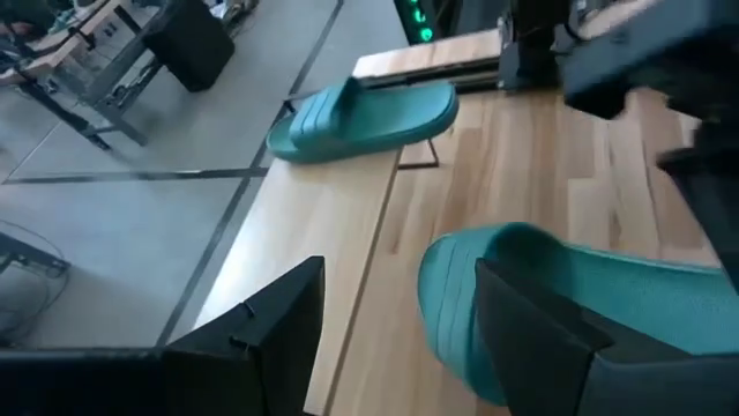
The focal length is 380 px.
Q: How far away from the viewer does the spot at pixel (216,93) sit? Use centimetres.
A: 323.2
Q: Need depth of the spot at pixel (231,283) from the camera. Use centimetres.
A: 45.1
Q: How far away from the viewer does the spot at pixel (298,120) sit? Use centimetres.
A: 48.8
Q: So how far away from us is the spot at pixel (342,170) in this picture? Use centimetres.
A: 48.6
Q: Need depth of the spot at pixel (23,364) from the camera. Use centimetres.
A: 3.4
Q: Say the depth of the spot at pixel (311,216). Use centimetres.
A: 46.3
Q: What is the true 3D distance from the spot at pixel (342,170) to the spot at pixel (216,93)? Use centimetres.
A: 319.6
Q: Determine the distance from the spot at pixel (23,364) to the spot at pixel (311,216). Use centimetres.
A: 43.1
